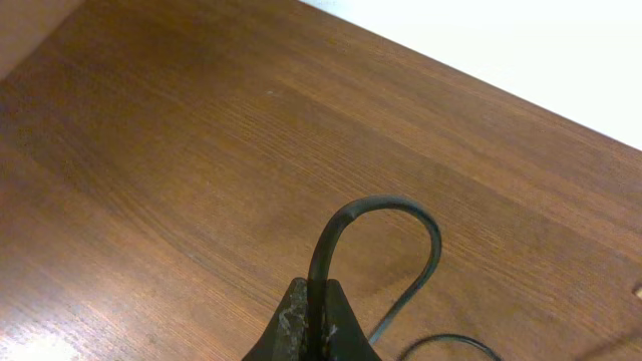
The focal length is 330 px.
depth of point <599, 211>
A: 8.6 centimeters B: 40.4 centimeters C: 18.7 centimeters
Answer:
B
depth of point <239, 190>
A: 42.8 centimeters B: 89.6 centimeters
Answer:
A
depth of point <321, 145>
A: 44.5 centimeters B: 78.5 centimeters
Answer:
A
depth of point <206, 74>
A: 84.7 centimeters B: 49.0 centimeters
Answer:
B
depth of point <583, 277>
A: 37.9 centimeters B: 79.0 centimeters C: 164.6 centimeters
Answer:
A
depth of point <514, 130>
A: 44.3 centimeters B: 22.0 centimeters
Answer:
A
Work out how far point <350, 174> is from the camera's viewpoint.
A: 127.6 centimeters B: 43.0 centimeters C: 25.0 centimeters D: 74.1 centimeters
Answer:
B
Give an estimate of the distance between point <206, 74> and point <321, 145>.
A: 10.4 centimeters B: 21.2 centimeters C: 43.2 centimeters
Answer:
B
